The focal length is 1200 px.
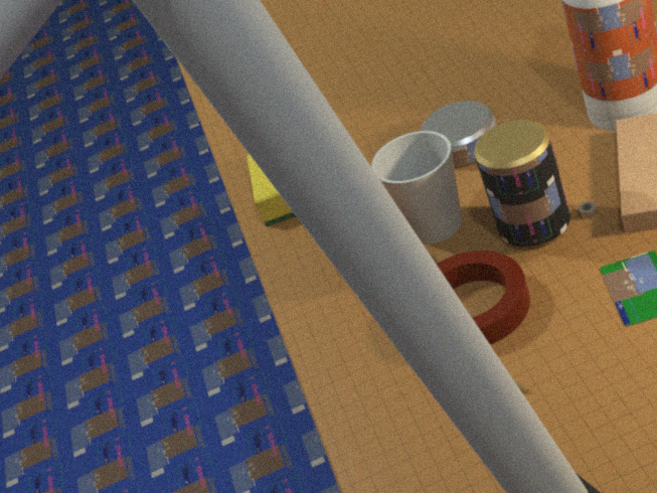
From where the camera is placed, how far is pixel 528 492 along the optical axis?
2.355ft

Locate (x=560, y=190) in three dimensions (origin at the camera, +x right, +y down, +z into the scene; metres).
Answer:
(0.227, -0.055, 1.167)

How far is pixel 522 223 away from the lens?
1166 mm

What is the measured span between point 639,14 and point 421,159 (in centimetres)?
26.4

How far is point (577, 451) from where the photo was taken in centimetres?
98.4

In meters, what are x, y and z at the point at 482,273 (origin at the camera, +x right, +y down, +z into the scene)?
(0.151, 0.026, 1.170)

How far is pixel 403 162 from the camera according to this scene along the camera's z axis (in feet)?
4.118

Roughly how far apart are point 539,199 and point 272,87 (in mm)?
686

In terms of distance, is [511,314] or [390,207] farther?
[511,314]

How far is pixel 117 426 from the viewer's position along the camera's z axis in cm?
260.4

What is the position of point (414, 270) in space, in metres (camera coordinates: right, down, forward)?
(0.042, 0.012, 0.588)

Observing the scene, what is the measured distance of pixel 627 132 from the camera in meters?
1.241

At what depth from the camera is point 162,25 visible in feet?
1.569

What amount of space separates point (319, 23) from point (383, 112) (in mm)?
285

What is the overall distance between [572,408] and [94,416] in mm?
1805

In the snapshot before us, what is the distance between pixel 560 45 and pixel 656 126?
253 mm

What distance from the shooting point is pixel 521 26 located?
59.47 inches

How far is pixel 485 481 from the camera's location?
991mm

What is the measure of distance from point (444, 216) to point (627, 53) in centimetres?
25.1
